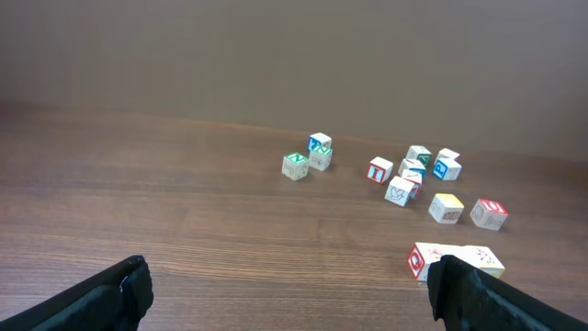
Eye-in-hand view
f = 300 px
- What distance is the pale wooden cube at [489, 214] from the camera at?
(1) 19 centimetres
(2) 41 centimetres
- (2) 41 centimetres
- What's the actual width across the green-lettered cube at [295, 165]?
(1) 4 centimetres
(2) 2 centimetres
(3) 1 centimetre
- (1) 4 centimetres
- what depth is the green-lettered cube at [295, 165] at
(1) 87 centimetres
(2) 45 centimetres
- (2) 45 centimetres
